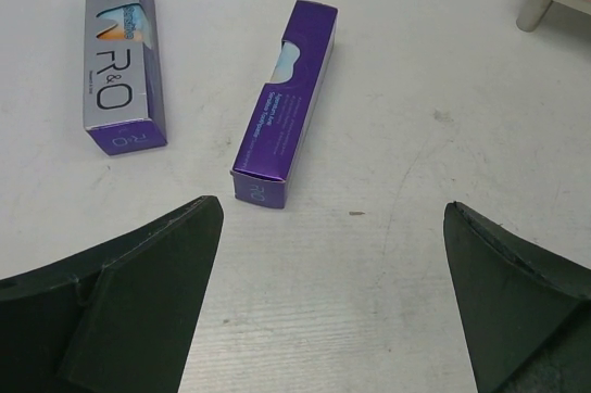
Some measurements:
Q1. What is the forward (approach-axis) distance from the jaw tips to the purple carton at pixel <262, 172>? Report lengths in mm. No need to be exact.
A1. Around 100 mm.

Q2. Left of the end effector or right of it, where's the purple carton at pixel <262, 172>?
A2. Left.

